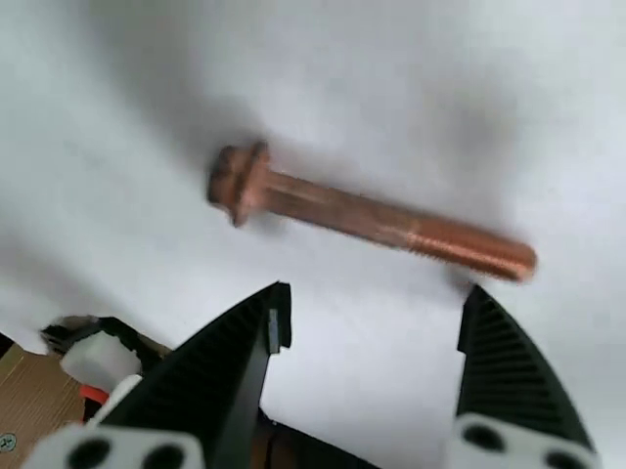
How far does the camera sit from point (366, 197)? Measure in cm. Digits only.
11.5

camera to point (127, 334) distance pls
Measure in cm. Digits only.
25.1

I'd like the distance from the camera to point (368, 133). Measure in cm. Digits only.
10.0

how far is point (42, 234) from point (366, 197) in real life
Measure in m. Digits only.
0.158

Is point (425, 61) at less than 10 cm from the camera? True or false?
True

